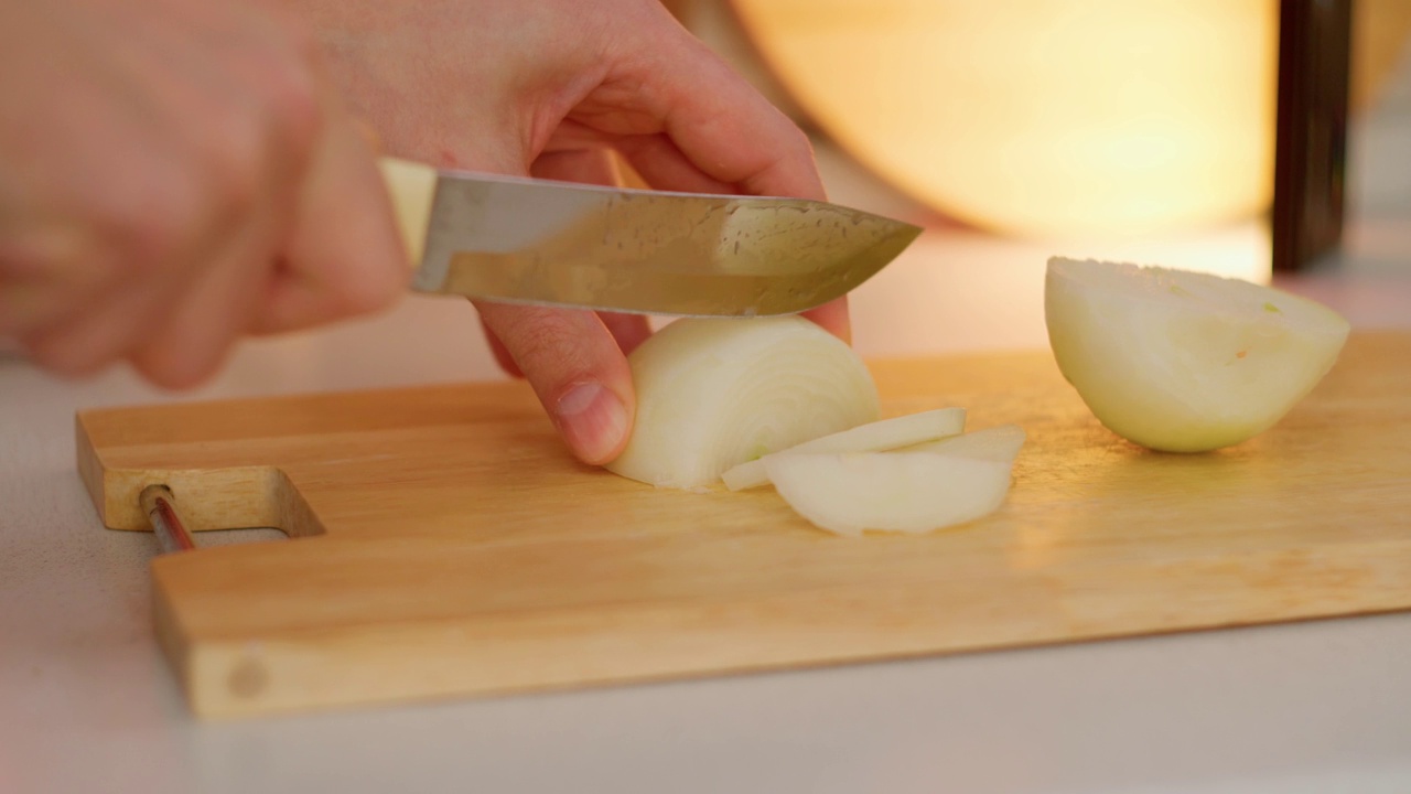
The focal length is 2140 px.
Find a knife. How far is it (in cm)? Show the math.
Location: (629, 246)
Opposite edges: (401, 229), (892, 259)
Span in pixels = sqrt((892 - 401)^2 + (259 - 229)^2) = 492 px
True span ≈ 13.2 cm
Distance = focal length * true span / span in pixels = 2140 * 13.2 / 492 = 57.4 cm
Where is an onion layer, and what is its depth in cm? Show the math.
Location: (901, 482)
Opposite edges: (779, 493), (1011, 471)
Span in pixels = sqrt((1011 - 779)^2 + (493 - 471)^2) = 233 px
True span ≈ 6.1 cm
Distance = focal length * true span / span in pixels = 2140 * 6.1 / 233 = 56.0 cm
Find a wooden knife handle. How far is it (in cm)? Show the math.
Location: (409, 201)
Opposite edges: (404, 160), (419, 265)
Span in pixels = sqrt((419 - 404)^2 + (265 - 160)^2) = 106 px
True span ≈ 2.5 cm
Distance = focal length * true span / span in pixels = 2140 * 2.5 / 106 = 50.5 cm
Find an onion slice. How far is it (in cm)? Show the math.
Location: (736, 396)
Opposite edges: (607, 467), (864, 365)
Span in pixels = sqrt((864 - 607)^2 + (467 - 365)^2) = 277 px
True span ≈ 8.0 cm
Distance = focal length * true span / span in pixels = 2140 * 8.0 / 277 = 61.8 cm
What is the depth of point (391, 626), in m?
0.49
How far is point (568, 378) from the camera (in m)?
0.61
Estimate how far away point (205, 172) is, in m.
0.43
